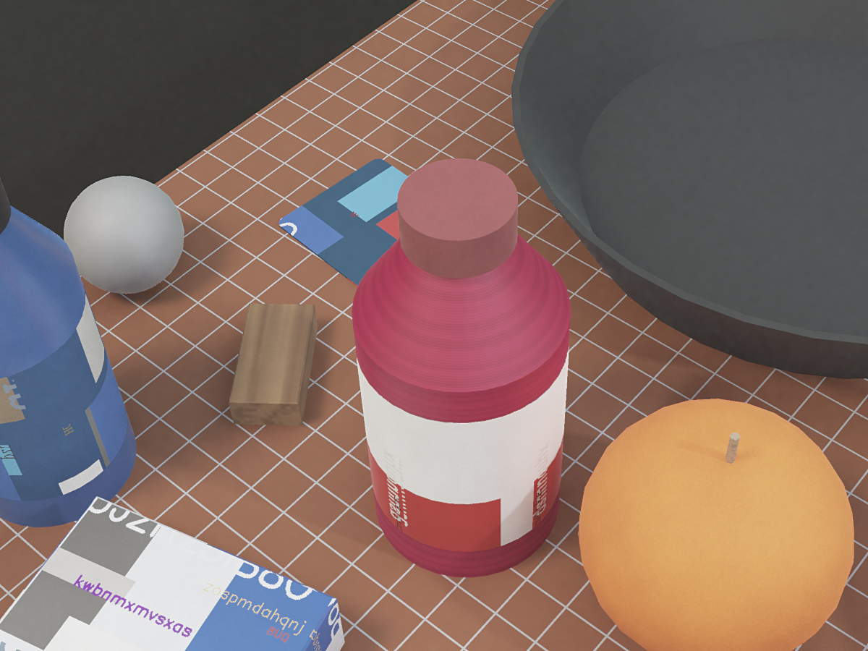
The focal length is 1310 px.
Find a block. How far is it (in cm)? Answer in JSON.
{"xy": [274, 364], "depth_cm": 44.6}
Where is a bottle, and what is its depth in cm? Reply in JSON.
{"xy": [463, 375], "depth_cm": 33.4}
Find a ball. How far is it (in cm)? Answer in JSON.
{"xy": [124, 234], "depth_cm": 45.8}
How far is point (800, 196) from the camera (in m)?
0.504
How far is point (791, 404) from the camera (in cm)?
44.2
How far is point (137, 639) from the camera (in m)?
0.363
